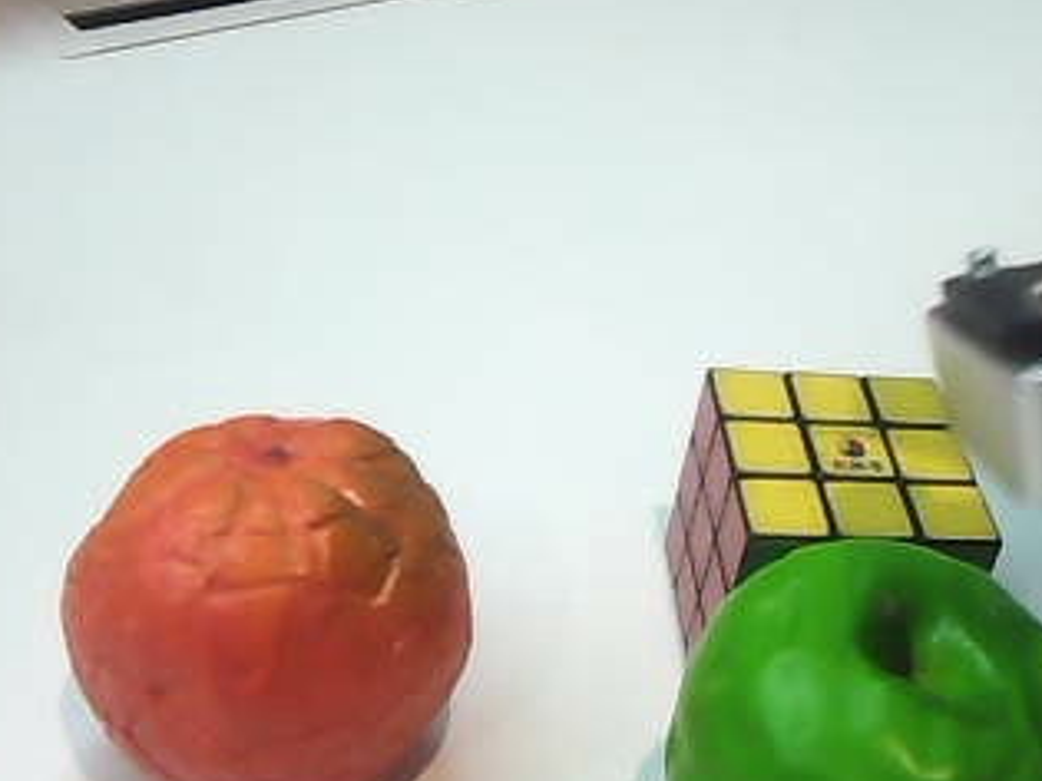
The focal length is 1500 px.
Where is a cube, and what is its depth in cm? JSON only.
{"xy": [802, 458], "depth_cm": 32.9}
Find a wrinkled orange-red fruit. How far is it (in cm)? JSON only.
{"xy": [266, 600], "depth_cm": 26.0}
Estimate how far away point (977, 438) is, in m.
0.237
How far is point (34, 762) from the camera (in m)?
0.298
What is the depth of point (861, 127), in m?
0.586
